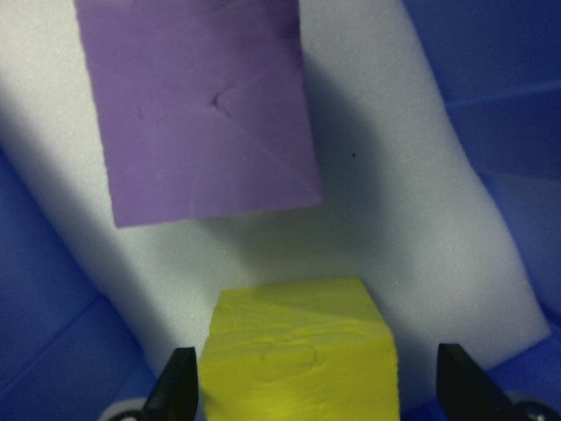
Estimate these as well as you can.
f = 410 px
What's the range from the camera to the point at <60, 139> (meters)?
0.17 meters
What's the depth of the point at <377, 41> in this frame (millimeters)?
163 millimeters
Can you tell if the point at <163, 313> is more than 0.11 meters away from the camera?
yes
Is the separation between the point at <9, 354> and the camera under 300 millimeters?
yes
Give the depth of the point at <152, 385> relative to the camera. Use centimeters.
18 centimeters
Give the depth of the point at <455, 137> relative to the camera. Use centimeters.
17 centimeters
